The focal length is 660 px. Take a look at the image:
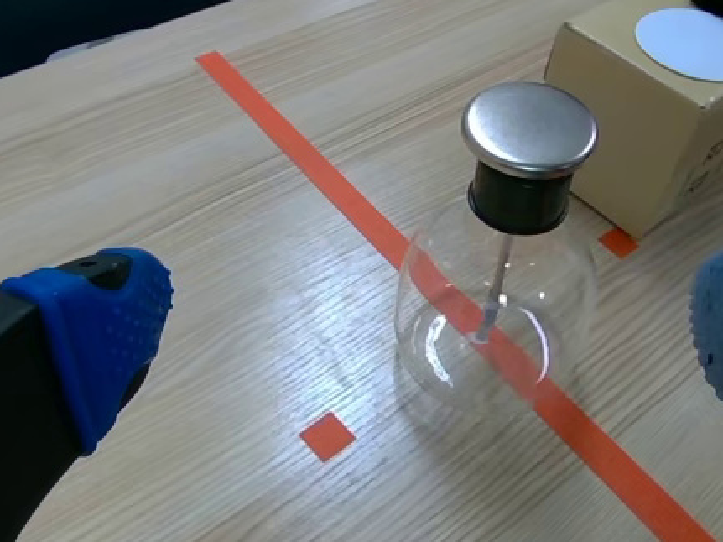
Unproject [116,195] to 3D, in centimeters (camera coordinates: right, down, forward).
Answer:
(-15.4, -4.8, 41.7)

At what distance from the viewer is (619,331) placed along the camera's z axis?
1.170ft

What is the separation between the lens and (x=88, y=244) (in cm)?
39.3

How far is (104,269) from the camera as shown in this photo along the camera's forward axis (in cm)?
9.5

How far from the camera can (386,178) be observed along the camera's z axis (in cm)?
42.8

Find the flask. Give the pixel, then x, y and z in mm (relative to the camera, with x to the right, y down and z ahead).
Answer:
[494,311], at (56, 17, 276)

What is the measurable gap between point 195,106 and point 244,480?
27.9cm

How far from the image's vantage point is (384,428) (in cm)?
32.3

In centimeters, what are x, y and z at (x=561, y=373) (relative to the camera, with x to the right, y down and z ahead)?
(10.0, 5.1, 33.0)

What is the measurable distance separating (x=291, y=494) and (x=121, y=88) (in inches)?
13.02

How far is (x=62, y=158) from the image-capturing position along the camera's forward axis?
0.438 metres

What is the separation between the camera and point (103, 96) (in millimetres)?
478

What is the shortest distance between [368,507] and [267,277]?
0.464 feet

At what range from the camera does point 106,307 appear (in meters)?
0.094

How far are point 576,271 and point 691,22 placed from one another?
0.623 ft

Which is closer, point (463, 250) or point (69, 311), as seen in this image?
point (69, 311)

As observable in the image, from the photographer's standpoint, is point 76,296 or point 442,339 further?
point 442,339

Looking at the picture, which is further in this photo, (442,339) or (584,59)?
(584,59)
